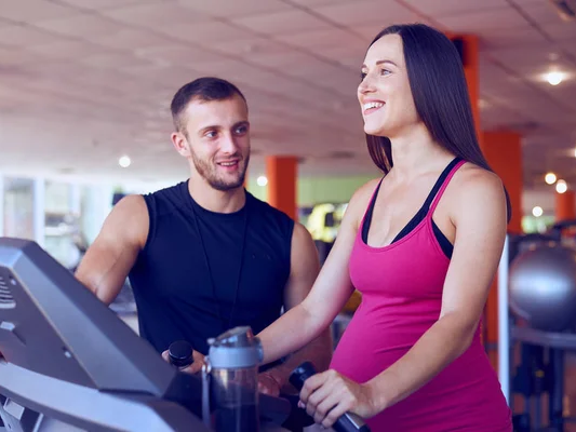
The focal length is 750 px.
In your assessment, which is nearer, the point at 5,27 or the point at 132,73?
the point at 5,27

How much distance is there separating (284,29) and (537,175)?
1553 cm

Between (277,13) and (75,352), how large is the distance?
4639mm

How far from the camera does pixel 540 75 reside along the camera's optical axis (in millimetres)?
7313

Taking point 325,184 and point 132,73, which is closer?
point 132,73

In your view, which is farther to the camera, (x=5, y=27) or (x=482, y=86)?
(x=482, y=86)

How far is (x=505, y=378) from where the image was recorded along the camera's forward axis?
3.96 metres

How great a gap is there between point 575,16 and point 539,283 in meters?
2.38

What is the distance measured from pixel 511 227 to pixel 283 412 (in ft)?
31.7

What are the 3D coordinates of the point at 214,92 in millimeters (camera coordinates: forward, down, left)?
(1707, -281, 167)

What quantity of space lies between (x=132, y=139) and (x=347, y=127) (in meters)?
3.44

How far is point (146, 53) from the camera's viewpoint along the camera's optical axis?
6.22 metres

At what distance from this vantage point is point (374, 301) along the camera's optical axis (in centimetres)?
123

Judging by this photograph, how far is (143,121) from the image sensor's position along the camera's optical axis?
993 centimetres

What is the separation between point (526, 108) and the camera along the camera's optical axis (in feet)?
30.3

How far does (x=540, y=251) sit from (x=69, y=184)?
1735 centimetres

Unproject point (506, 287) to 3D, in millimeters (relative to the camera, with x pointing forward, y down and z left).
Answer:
(4034, 387, -1176)

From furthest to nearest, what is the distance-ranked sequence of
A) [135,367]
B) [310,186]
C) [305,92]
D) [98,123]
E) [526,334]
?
[310,186] → [98,123] → [305,92] → [526,334] → [135,367]

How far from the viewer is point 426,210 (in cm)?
117

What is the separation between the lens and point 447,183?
1172 mm

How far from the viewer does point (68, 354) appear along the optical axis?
796mm

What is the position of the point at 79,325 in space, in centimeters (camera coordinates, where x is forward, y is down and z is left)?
(76, 11, 21)

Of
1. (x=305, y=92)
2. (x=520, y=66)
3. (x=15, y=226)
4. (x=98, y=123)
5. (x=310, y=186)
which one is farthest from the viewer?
(x=310, y=186)
